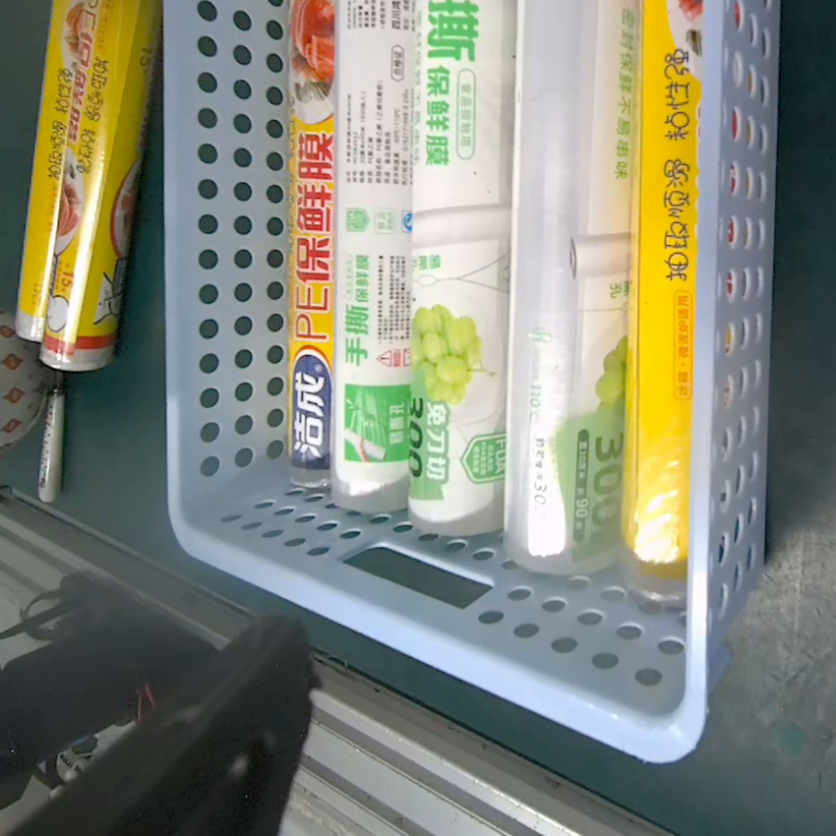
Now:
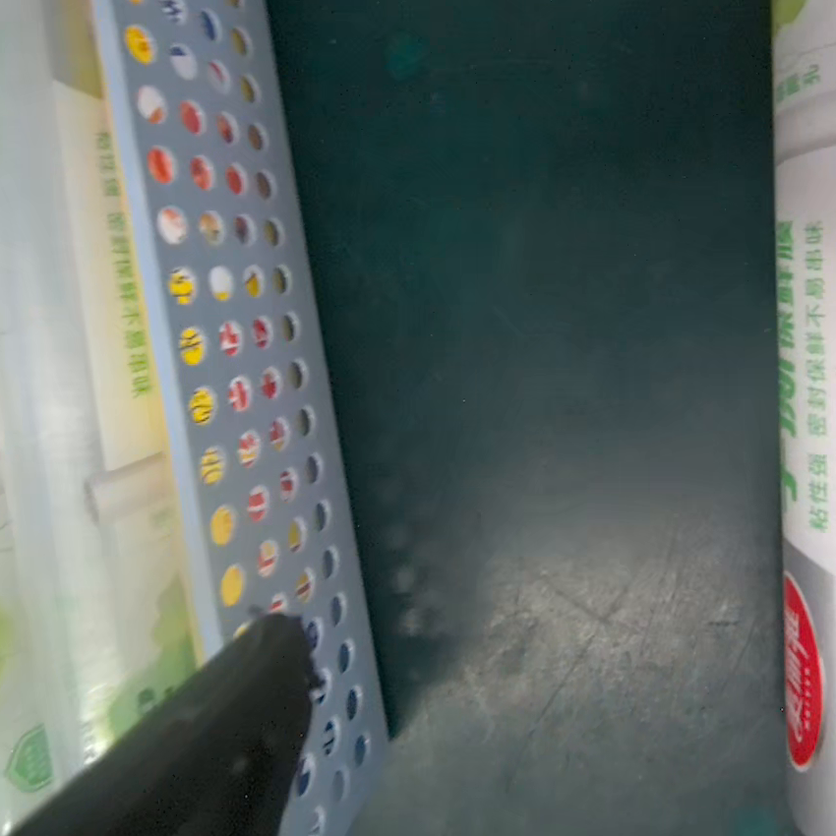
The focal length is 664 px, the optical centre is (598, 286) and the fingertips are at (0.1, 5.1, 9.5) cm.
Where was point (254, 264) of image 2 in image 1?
[750, 64]
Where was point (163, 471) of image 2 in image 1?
[628, 248]
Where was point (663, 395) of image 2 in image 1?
out of view
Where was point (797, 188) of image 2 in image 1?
out of view
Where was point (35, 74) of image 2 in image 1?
out of view
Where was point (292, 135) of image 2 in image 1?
out of view
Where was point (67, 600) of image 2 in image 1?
[542, 333]
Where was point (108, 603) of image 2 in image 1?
[569, 347]
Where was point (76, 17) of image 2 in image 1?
out of view
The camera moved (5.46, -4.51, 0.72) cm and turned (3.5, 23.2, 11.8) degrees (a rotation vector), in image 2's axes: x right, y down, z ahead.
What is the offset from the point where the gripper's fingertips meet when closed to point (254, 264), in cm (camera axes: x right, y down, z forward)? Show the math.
Same point in image 1: (750, 64)
Lens distortion: small
Corrected for the turn = (750, 64) rotated by (-3.5, -23.2, -11.8) degrees = (435, 110)
Parallax in x = 435 − 254 = 181 px
Pixels from centre = 435 − 598 = -163 px
Depth = (focal length × move right − pixels from centre × move ahead) / parallax = (664 × 5.46 − (-163) × 0.72) / 181 = (3625.44 − (-117.36)) / 181 = 3742.8 / 181 = 20.7 cm
Right of the camera = (x − centre x) × depth / focal length = (254 − 598) × 20.7 / 664 = -10.7 cm
Down from the camera = (y − centre y) × depth / focal length = (264 − 286) × 20.7 / 664 = -0.7 cm
Offset = (right, down, depth) − fingertips = (-10.7, -0.7, 20.7) − (0.1, 5.1, 9.5) = (-10.8, -5.8, 11.2) cm
Between the fingers? no
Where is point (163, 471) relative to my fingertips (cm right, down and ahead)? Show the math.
Same point in image 1: (628, 248)
Lens distortion: small
Corrected for the turn = (628, 248) rotated by (-3.5, -23.2, -11.8) degrees = (345, 311)
Parallax in x = 345 − 163 = 182 px
Pixels from centre = 345 − 598 = -253 px
Depth = (focal length × move right − pixels from centre × move ahead) / parallax = (664 × 5.46 − (-253) × 0.72) / 182 = (3625.44 − (-182.16)) / 182 = 3807.6 / 182 = 20.9 cm
Right of the camera ≈ -13.8 cm
Down from the camera ≈ 5.5 cm
Offset = (right, down, depth) − fingertips = (-13.8, 5.5, 20.9) − (0.1, 5.1, 9.5) = (-13.9, 0.4, 11.4) cm
Between the fingers? no
